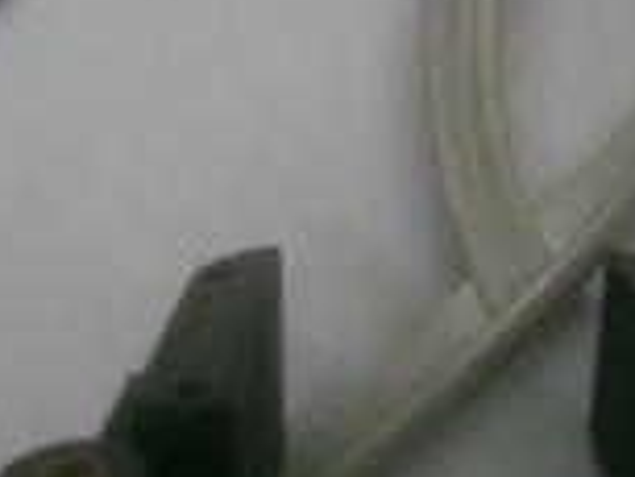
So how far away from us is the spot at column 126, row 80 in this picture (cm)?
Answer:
Approximately 13 cm.
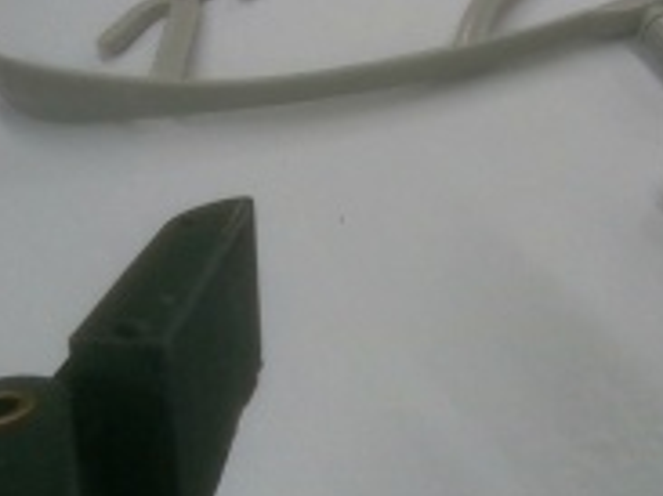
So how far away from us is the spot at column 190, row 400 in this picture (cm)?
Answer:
Approximately 8 cm.
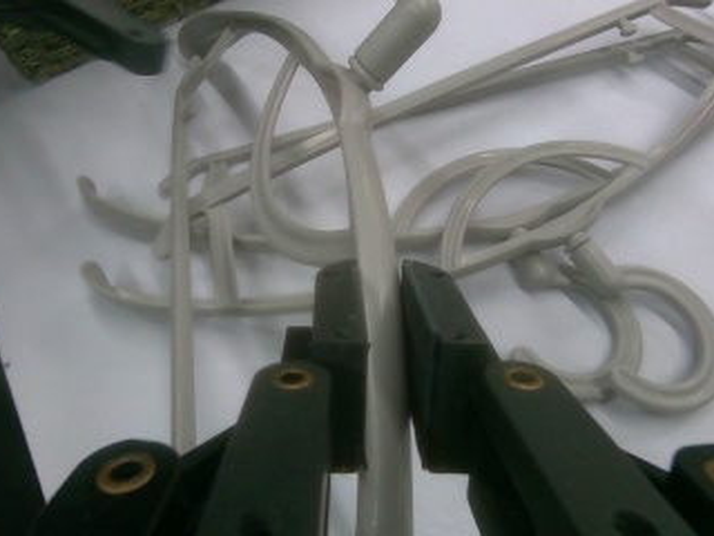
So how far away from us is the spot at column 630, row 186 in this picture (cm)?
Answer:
Approximately 26 cm.
